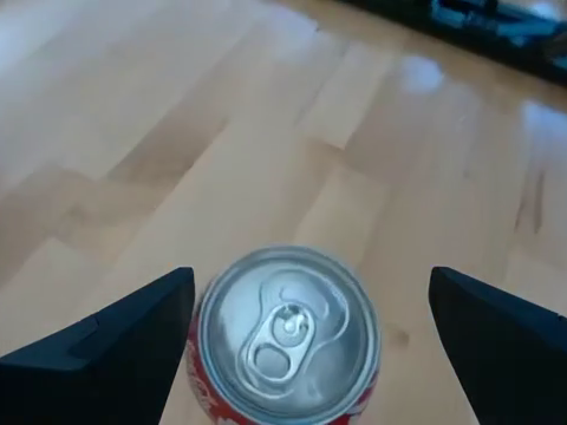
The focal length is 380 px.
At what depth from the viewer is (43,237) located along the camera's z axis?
0.245 meters

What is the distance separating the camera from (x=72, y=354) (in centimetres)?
5.8

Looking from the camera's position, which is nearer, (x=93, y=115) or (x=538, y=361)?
(x=538, y=361)

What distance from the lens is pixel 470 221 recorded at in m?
0.287

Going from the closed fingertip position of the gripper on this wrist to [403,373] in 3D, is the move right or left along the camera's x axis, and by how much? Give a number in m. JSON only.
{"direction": "right", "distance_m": 0.064}

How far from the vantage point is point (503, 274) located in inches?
10.51

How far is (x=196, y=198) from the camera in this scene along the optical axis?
0.272m

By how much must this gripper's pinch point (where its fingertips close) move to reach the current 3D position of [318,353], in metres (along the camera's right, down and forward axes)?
(0.003, 0.022, 0.004)

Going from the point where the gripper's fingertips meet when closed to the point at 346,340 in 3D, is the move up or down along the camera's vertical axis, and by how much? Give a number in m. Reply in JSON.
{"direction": "down", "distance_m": 0.019}

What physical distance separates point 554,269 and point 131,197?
304mm

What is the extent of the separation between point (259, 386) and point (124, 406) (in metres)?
0.047

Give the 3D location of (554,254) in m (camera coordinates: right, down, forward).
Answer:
(0.196, 0.030, 0.280)

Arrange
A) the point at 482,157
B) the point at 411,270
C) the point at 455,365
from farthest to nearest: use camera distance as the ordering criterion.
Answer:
the point at 482,157 > the point at 411,270 > the point at 455,365

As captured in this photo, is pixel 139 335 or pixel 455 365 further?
pixel 455 365

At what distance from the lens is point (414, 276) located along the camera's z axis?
25.9 centimetres

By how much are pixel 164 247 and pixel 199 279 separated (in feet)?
0.107

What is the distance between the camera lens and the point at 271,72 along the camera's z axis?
1.139ft

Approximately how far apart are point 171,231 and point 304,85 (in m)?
0.179

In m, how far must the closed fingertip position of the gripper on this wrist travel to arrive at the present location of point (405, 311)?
0.159

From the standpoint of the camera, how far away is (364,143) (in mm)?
315

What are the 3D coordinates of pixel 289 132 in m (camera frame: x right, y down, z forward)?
(0.005, -0.065, 0.312)

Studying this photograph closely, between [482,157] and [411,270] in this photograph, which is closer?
[411,270]

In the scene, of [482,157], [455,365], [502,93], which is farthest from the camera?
[502,93]

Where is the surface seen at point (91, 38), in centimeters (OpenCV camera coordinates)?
(-17.8, -16.1, 34.7)

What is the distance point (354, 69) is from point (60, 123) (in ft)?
0.848

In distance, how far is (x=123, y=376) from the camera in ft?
0.220

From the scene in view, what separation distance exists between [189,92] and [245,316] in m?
0.256
